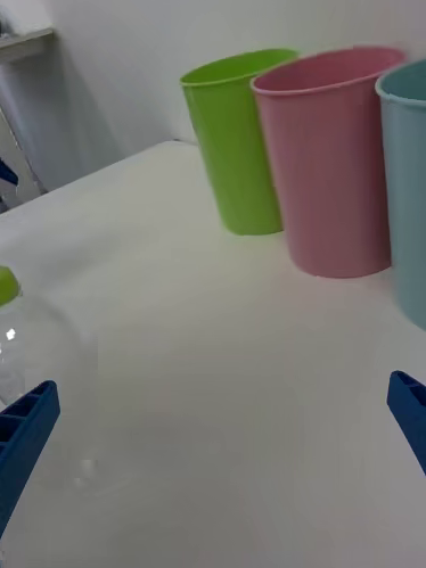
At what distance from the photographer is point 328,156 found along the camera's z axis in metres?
0.432

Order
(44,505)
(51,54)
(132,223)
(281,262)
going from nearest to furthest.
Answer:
(44,505), (281,262), (132,223), (51,54)

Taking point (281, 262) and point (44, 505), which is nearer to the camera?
point (44, 505)

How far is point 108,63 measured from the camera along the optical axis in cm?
123.3

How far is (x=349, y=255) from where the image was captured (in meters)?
0.498

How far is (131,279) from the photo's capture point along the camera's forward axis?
0.631m

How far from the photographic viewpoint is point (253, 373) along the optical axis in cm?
43.7

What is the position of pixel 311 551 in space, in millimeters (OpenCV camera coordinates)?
(65, 177, 300)

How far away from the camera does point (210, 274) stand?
23.44 inches

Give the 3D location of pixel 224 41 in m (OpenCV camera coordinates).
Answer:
(0.022, -0.445, 0.797)

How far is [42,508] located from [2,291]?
20.3cm

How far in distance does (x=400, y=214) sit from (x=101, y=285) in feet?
1.355

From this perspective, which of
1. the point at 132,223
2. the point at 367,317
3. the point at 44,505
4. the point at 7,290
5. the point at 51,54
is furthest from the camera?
the point at 51,54

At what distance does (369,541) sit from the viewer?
297 millimetres

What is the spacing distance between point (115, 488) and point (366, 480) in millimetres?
197

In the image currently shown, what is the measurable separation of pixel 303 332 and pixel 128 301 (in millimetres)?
241

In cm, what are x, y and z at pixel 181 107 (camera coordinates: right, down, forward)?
(-7.3, -41.4, 103.1)

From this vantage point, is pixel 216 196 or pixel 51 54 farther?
pixel 51 54

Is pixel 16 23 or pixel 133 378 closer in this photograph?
pixel 133 378

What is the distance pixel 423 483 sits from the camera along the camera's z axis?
1.039ft

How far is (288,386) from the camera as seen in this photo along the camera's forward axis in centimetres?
41.6

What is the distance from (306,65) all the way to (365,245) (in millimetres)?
226

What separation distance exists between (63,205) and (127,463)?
67.5cm
